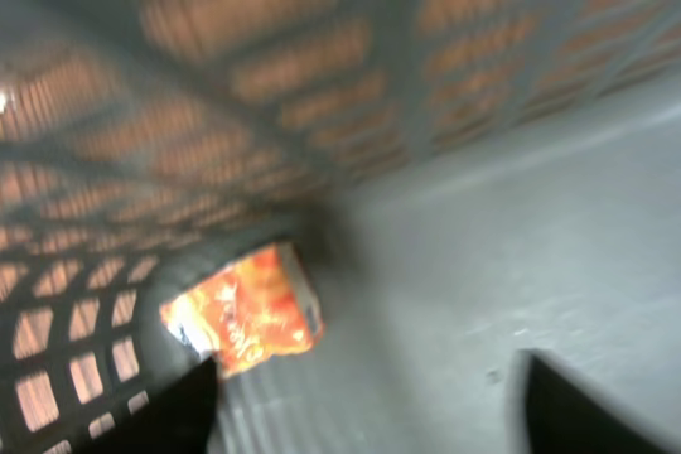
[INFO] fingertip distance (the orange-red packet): 0.116 m
